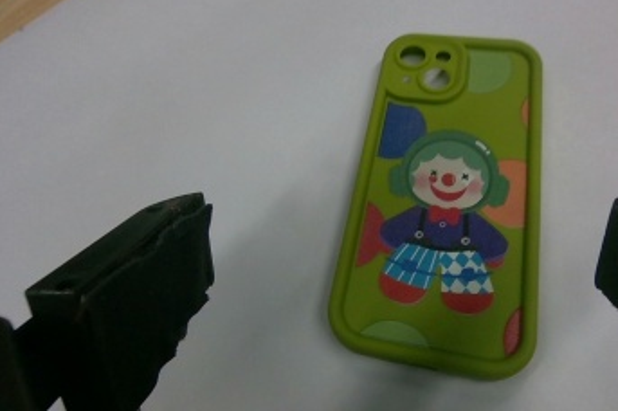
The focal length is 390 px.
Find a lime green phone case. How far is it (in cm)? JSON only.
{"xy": [433, 309], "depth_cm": 14.3}
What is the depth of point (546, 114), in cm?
18.2
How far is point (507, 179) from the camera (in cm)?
16.0
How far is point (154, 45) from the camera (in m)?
0.232
